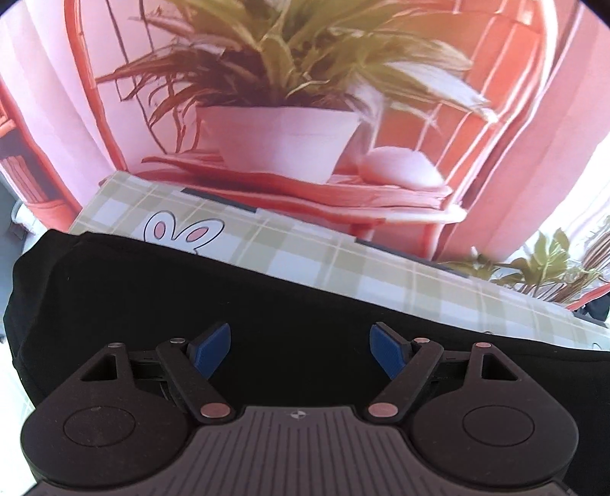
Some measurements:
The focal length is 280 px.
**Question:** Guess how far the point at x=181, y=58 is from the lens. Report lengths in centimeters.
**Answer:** 16.0cm

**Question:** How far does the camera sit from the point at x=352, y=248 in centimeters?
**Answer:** 21.4cm

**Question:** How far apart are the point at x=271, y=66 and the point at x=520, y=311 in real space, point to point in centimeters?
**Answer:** 28.0cm

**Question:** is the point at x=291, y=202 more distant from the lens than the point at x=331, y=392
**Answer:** yes

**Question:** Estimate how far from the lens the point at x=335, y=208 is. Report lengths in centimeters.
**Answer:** 29.6cm

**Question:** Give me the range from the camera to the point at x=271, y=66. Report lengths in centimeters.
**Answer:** 16.5cm

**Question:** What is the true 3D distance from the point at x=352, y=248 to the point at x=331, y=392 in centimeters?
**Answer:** 11.0cm

